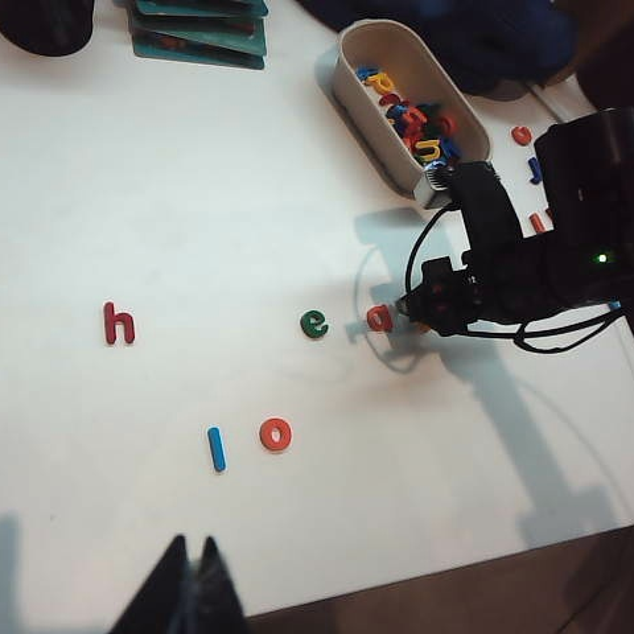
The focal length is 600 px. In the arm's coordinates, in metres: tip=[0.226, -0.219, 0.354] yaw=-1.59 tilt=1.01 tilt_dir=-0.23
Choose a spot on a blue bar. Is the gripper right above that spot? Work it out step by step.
Blue bar: pixel (218, 456)
Spot straight below the gripper: (65, 605)
Gap right in the image ≈ 0.092 m
Gap up in the image ≈ 0.100 m
Image right, in the arm's axes = (cos(yaw), sin(yaw)) = (cos(-1.59), sin(-1.59)) = (-0.019, -1.000)
Image up, in the arm's axes = (-sin(yaw), cos(yaw)) = (1.000, -0.019)
Move = gap right × image right + gap up × image up = 0.092 × (-0.019, -1.000) + 0.100 × (1.000, -0.019) = (0.098, -0.094) m
Target = tip + move = (0.226, -0.219) + (0.098, -0.094) = (0.324, -0.313) m
Length of the move = √(0.098² + (-0.094)²) = 0.136 m
Lined up (within 0.02 m)? 0.136 ≥ 0.02, so no
